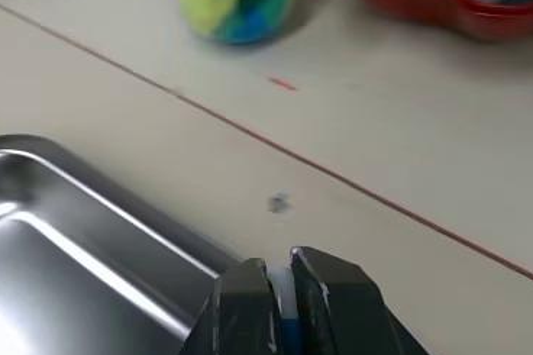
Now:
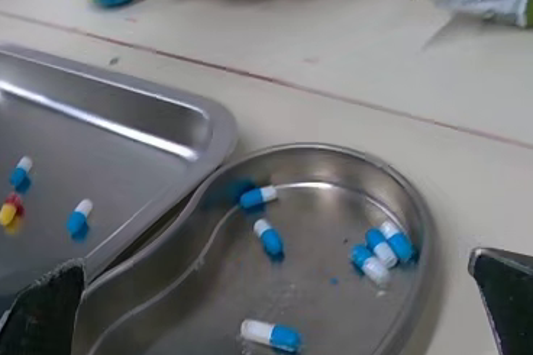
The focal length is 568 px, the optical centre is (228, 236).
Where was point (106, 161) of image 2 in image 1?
out of view
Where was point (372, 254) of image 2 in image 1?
out of view
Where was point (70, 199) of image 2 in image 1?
out of view
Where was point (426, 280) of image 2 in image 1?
out of view
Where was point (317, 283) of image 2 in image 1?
out of view
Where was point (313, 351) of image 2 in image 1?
out of view
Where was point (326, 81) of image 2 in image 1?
out of view
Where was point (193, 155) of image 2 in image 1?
out of view
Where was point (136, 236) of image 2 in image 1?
out of view
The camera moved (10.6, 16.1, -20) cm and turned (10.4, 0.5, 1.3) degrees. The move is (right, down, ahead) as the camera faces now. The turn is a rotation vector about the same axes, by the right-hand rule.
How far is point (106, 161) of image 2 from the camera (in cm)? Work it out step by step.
Same point in image 1: out of view, so can't triangulate
Estimated depth ≈ 33.6 cm
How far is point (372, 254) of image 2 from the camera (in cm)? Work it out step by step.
Same point in image 1: out of view, so can't triangulate
Estimated depth ≈ 24.0 cm
